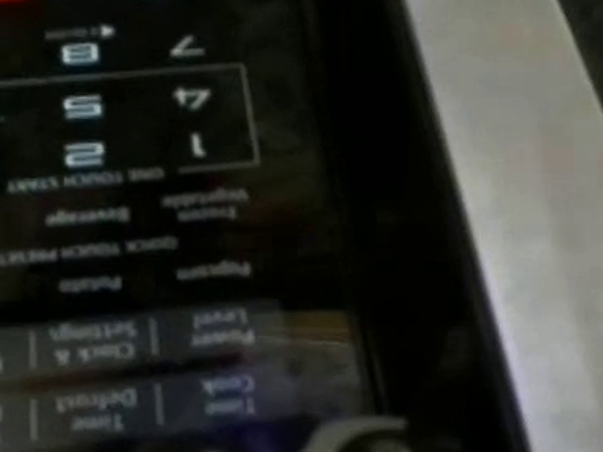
> camera distance: the steel door handle at (550, 146) less than the spot at pixel (18, 100)? (Y/N)
Y
> hey which is further back, the spot at pixel (362, 355) or the keypad at (75, 114)
Answer in a sentence.
In this photo, of the spot at pixel (362, 355) and the keypad at (75, 114), the more distant one is the keypad at (75, 114).
> Depth reading at the spot at pixel (5, 21) (cm)? Answer in a sentence.
In camera coordinates, the spot at pixel (5, 21) has a depth of 21.9 cm.
> Work out how far the keypad at (75, 114) is from the steel door handle at (550, 146). Measure in cm. Answer in a sentence.
The keypad at (75, 114) and the steel door handle at (550, 146) are 9.1 cm apart.
> camera to the spot at pixel (265, 35) distance pls
Measure in cm. Answer in a sentence.
The distance between the lens and the spot at pixel (265, 35) is 21.9 cm.
> depth from camera for the spot at pixel (331, 443)
Measure in cm. Answer in a sentence.
The distance between the lens and the spot at pixel (331, 443) is 13.3 cm.
